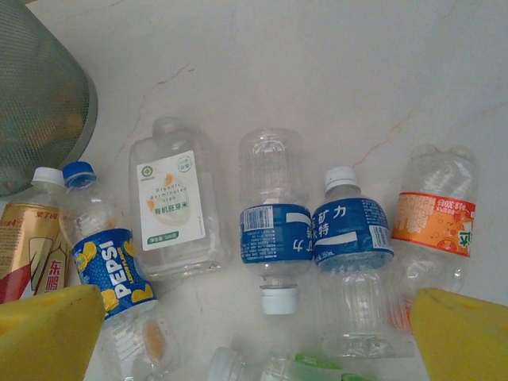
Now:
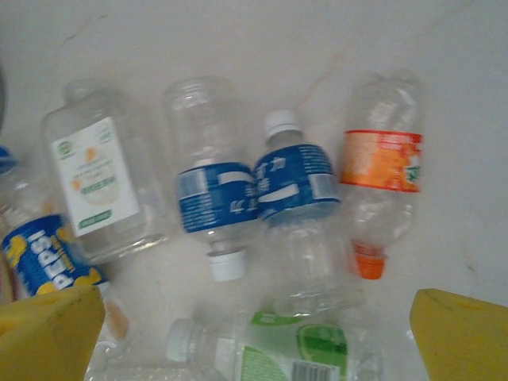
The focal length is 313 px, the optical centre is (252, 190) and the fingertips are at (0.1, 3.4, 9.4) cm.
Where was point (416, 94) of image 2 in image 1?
[471, 168]
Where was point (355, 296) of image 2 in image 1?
[405, 346]
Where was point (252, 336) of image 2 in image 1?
[296, 375]
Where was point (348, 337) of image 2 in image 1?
out of view
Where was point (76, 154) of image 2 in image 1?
[156, 178]
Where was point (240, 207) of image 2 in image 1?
[299, 246]
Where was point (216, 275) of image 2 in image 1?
[266, 308]
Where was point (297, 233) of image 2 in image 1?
[354, 277]
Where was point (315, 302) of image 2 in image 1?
[366, 344]
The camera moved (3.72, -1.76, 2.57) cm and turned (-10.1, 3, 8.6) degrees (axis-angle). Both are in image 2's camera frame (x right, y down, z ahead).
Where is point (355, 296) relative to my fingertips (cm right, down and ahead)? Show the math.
In image 1: (405, 346)
Lens distortion: small
Without the rotation = (405, 346) rotated by (10.1, -3, -8.6) degrees = (392, 259)
Parallax in x = 392 − 355 = 37 px
Pixels from centre = 392 − 252 = 140 px
Depth = (focal length × move right − pixels from centre × move ahead) / parallax = (313 × 3.72 − 140 × 2.57) / 37 = (1164.36 − 359.8) / 37 = 804.56 / 37 = 21.7 cm
Right of the camera = (x − centre x) × depth / focal length = (355 − 252) × 21.7 / 313 = 7.1 cm
Down from the camera = (y − centre y) × depth / focal length = (296 − 190) × 21.7 / 313 = 7.3 cm
Offset = (right, down, depth) − fingertips = (7.1, 7.3, 21.7) − (0.1, 3.4, 9.4) = (7.0, 3.9, 12.3) cm
If I closed now, would that point be between the fingertips? no
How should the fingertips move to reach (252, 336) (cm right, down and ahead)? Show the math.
In image 1: (296, 375)
Lens distortion: small
Without the rotation = (296, 375) rotated by (10.1, -3, -8.6) degrees = (297, 300)
Parallax in x = 297 − 252 = 45 px
Pixels from centre = 297 − 252 = 45 px
Depth = (focal length × move right − pixels from centre × move ahead) / parallax = (313 × 3.72 − 45 × 2.57) / 45 = (1164.36 − 115.65) / 45 = 1048.71 / 45 = 23.3 cm
Right of the camera = (x − centre x) × depth / focal length = (252 − 252) × 23.3 / 313 = 0.0 cm
Down from the camera = (y − centre y) × depth / focal length = (336 − 190) × 23.3 / 313 = 10.9 cm
Offset = (right, down, depth) − fingertips = (0.0, 10.9, 23.3) − (0.1, 3.4, 9.4) = (-0.1, 7.5, 13.9) cm
If I closed now, would that point be between the fingertips? no
